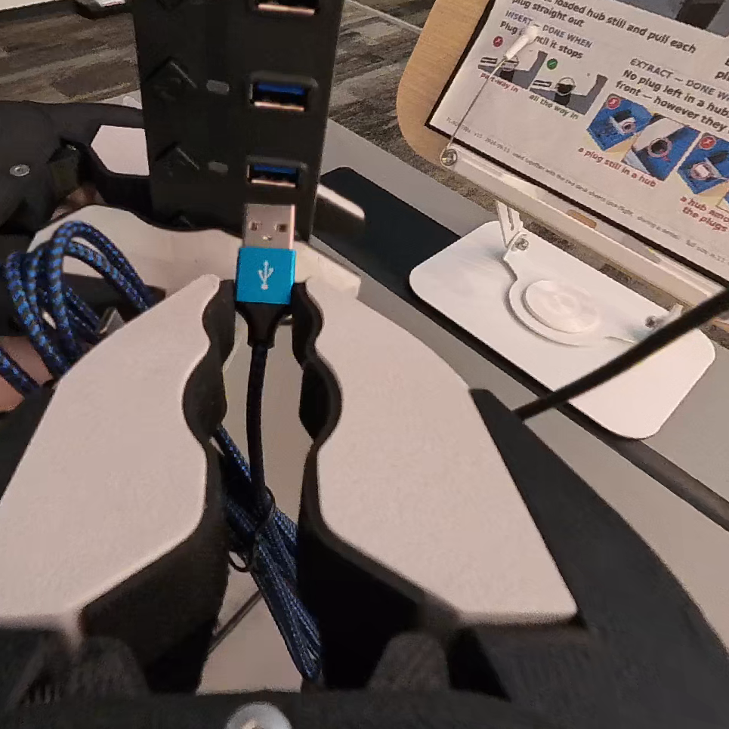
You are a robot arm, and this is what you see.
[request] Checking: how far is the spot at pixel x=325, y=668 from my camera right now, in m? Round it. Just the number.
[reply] 0.19
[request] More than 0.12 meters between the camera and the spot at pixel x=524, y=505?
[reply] no
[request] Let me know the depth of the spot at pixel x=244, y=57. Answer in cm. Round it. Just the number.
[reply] 13
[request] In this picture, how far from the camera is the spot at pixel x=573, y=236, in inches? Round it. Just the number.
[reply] 16
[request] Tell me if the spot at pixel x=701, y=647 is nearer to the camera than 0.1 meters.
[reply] yes
